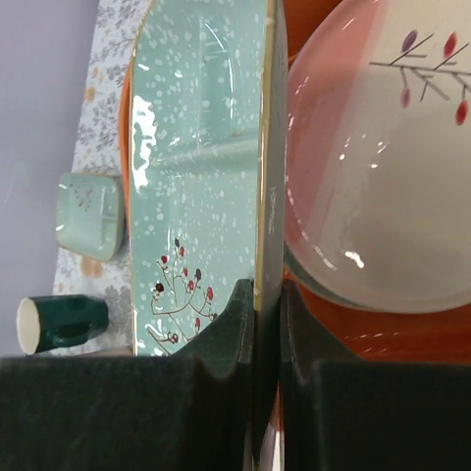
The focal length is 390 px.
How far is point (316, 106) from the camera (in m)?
0.279
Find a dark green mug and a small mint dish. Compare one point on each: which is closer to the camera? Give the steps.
Dark green mug: pixel (62, 322), depth ≈ 56.0 cm
Small mint dish: pixel (89, 215), depth ≈ 67.6 cm
Depths: 56.0 < 67.6
Closer: dark green mug
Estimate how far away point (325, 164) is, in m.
0.273
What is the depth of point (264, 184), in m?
0.113
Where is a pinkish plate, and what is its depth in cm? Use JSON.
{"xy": [430, 158], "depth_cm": 22.1}
